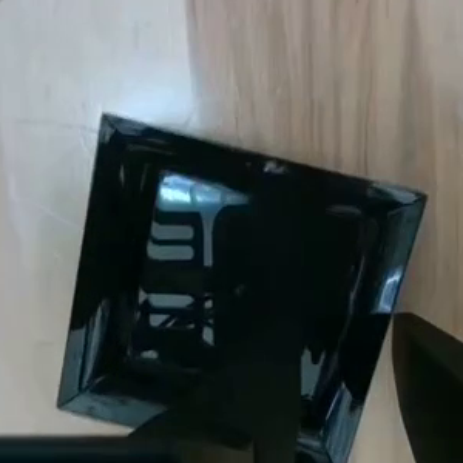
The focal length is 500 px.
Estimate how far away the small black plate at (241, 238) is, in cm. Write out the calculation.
Physical span ≈ 6.4 cm
Edges: (80, 261), (382, 335)
Span in the image = √((382 - 80)² + (335 - 261)²) = 311 px
Distance from the camera = focal length × physical span / span in the image = 500 × 6.4 / 311 = 10.3 cm
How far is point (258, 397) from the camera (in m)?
0.068
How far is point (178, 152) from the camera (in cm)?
9.9
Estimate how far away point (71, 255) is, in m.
0.108
